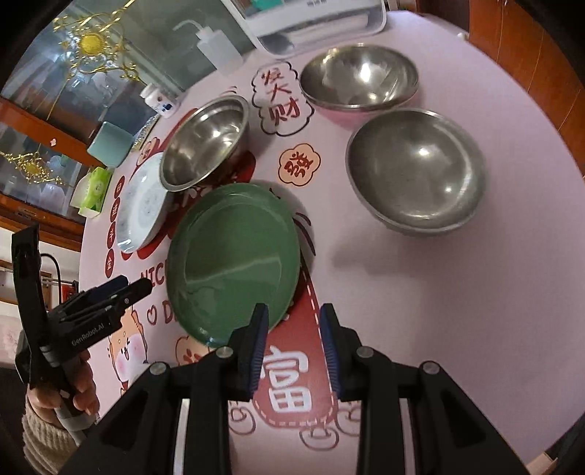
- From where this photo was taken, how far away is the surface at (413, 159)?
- 15.2 cm
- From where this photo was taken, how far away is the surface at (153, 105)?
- 34.7 cm
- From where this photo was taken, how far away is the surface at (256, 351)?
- 7.9 cm
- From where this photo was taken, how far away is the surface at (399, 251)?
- 17.7 cm
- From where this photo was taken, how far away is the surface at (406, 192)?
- 15.7 cm
